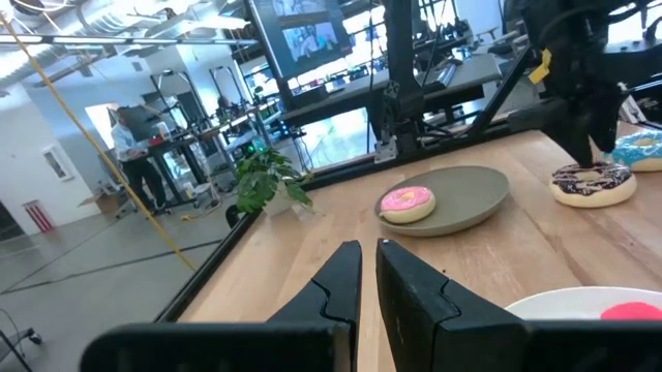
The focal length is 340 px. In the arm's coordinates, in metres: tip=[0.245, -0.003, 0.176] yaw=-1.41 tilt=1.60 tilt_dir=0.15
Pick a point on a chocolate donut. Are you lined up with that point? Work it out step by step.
Chocolate donut: at (598, 186)
Going straight down, the gripper lands: below the picture
Error right in the picture: about 0.255 m
Error up in the picture: about 0.261 m
Picture right, in the arm's axes = (cos(yaw), sin(yaw)) = (cos(-1.41), sin(-1.41)) = (0.160, -0.987)
Picture up, in the arm's axes = (-sin(yaw), cos(yaw)) = (0.987, 0.160)
Move = error right * picture right + error up * picture up = 0.255 * (0.160, -0.987) + 0.261 * (0.987, 0.160) = (0.298, -0.210) m
New position = tip + move = (0.245, -0.003) + (0.298, -0.210) = (0.543, -0.213) m
Distance to move = sqrt(0.298^2 + (-0.210)^2) = 0.365 m
Lined up (within 0.02 m)? 0.365 >= 0.02, so no
